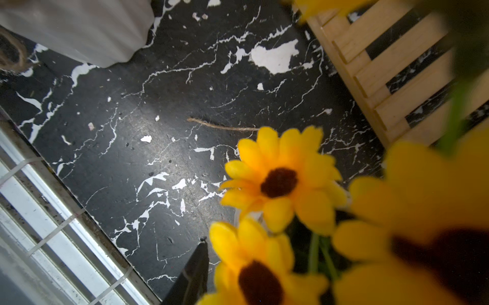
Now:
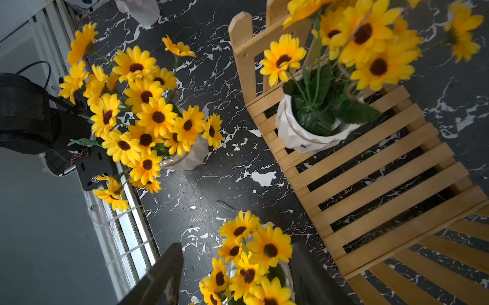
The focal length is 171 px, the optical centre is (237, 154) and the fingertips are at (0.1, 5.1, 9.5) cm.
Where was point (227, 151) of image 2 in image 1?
[193, 11]
